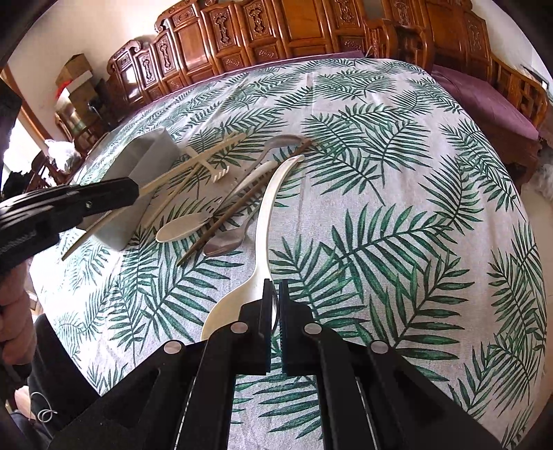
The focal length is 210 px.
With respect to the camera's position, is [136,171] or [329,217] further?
[136,171]

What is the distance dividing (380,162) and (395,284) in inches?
5.25

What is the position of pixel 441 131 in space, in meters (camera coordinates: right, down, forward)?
(0.235, -0.144, 0.207)

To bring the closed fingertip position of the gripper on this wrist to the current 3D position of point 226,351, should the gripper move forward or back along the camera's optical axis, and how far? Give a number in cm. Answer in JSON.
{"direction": "back", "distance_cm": 6.4}

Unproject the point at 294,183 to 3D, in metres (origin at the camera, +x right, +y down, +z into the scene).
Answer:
(0.020, -0.052, 0.216)

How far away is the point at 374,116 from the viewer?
0.25 meters

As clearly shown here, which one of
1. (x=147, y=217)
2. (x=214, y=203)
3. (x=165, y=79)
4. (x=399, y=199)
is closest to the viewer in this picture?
(x=399, y=199)

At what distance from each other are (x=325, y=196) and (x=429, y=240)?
0.346 ft

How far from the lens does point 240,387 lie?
0.421ft

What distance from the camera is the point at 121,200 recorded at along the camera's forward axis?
0.371ft

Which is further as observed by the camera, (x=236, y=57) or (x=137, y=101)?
(x=137, y=101)

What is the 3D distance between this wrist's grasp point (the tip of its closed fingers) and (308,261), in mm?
49

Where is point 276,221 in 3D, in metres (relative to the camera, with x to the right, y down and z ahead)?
(0.001, -0.011, 0.197)

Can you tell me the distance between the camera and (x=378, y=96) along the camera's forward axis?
10.97 inches

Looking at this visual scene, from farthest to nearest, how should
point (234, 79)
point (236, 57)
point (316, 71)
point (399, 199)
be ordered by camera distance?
point (236, 57)
point (234, 79)
point (316, 71)
point (399, 199)

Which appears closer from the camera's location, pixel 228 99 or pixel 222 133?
pixel 222 133

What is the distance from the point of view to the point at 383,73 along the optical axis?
0.34 m

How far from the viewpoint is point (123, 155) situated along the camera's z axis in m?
0.31

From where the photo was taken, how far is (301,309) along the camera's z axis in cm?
9.5

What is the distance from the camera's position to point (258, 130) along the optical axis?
288 mm

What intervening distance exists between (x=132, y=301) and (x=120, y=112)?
2.09 metres

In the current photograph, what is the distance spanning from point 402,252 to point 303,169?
0.437 feet

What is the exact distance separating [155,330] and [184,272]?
0.221 feet

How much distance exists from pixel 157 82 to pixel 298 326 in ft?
5.90

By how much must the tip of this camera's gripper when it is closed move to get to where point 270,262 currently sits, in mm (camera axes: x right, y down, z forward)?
(-5, -12, 48)

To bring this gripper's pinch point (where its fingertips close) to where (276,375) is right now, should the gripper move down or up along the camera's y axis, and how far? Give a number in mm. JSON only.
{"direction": "down", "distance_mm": 65}

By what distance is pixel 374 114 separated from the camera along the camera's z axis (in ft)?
0.83
